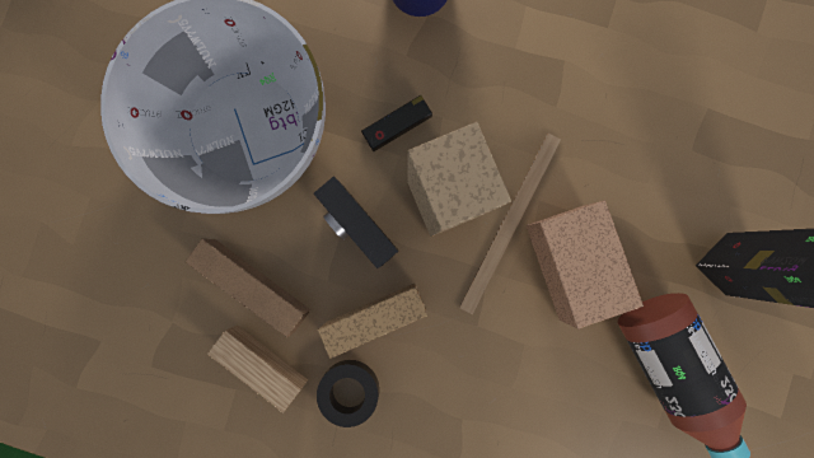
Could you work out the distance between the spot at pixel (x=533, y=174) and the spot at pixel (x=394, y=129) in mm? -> 138
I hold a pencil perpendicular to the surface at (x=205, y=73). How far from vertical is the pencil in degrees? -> 49
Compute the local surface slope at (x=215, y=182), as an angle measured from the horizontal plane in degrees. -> 49
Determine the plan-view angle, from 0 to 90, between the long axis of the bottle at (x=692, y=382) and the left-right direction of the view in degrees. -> 62
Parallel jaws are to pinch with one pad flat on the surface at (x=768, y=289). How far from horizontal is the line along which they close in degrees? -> 0
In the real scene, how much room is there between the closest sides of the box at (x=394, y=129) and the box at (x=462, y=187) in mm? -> 41
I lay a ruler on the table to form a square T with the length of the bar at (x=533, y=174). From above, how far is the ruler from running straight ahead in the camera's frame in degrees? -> 63
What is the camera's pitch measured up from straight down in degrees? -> 2
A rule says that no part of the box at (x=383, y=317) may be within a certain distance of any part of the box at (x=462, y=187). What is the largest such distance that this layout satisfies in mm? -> 46
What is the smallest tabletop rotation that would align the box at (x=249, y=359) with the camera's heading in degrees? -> 50
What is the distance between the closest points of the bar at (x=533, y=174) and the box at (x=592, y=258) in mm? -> 8
